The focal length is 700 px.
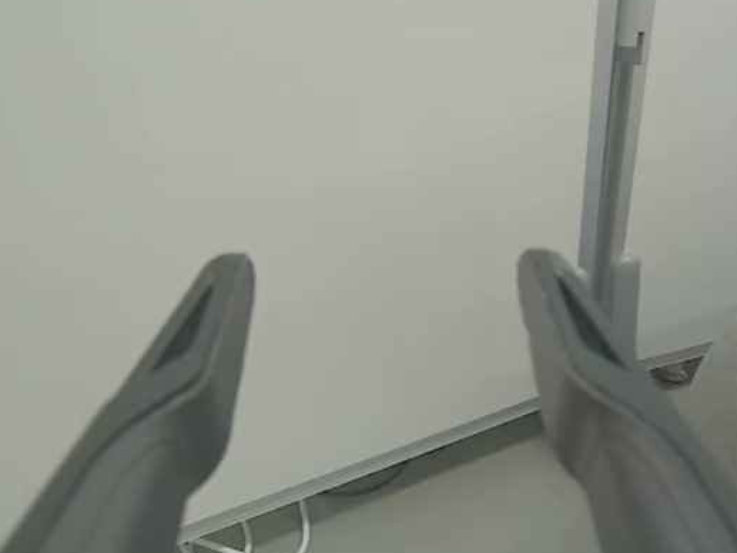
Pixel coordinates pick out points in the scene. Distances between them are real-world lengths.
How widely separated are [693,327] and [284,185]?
0.622 metres

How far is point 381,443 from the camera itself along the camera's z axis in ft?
2.530

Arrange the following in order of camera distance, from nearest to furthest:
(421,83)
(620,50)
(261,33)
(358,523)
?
1. (261,33)
2. (421,83)
3. (620,50)
4. (358,523)

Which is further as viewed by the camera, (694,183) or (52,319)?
(694,183)

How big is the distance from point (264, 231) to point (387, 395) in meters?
0.238

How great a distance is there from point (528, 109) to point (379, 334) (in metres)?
0.271

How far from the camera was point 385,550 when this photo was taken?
764 millimetres

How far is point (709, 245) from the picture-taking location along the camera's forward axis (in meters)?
0.875

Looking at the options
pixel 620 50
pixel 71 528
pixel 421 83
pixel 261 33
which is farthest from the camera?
pixel 620 50

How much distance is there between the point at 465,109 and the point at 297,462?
0.394 m

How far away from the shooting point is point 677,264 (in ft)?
2.835

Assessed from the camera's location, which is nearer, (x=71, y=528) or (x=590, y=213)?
(x=71, y=528)

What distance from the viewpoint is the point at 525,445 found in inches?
35.13

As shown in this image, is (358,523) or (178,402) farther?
(358,523)

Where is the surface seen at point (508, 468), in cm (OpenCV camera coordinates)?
(17.2, 23.2, 86.0)

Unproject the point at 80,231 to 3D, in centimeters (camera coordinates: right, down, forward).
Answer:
(-22.4, -3.6, 55.5)

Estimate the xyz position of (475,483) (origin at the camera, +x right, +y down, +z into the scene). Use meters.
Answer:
(0.129, 0.245, 0.842)

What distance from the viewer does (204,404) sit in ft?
0.280

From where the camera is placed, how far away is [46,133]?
0.517 metres

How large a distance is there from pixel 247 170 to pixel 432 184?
0.600 feet

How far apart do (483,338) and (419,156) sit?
23.5cm

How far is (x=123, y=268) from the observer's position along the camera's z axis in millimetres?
580

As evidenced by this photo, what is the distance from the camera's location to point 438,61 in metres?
0.620
